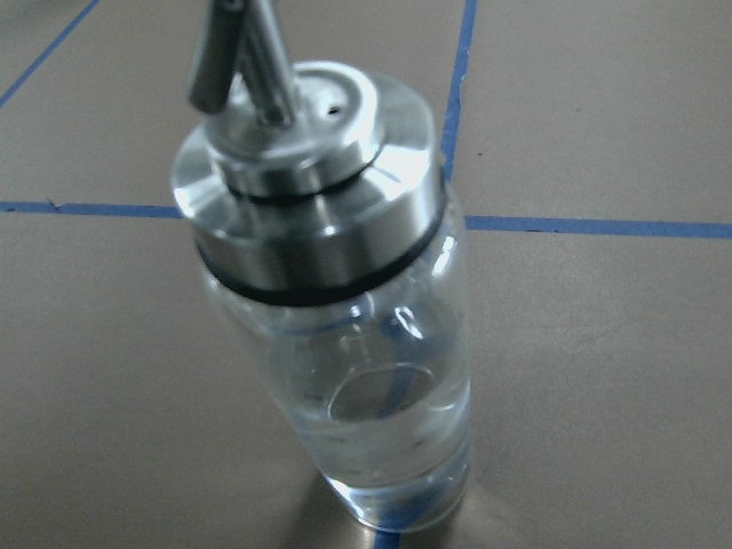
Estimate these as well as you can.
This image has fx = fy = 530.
<question>Tell me the distance between the camera and the spot at pixel (30, 335).</question>
<answer>11.7 inches.</answer>
<question>What depth does the camera see the spot at pixel (88, 353) at?</question>
<answer>11.1 inches.</answer>
<question>Which would the camera see as farther away: the spot at pixel (530, 57) or the spot at pixel (364, 321)?</question>
<answer>The spot at pixel (530, 57).</answer>
